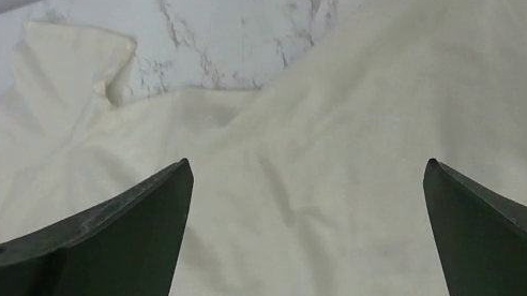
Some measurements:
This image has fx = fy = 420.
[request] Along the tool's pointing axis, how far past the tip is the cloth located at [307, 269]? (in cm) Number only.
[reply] 3.5
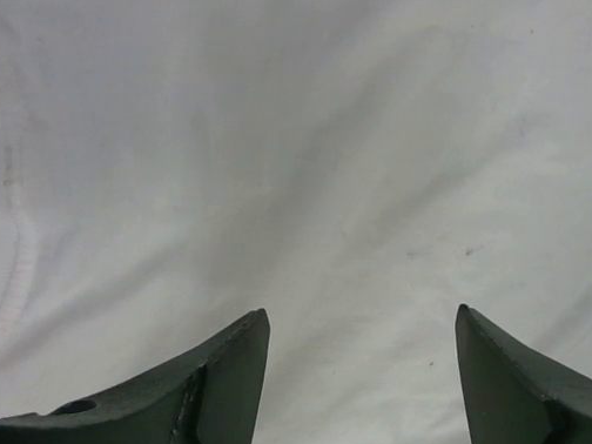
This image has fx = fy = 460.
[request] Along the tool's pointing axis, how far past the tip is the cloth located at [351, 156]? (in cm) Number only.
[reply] 10.9
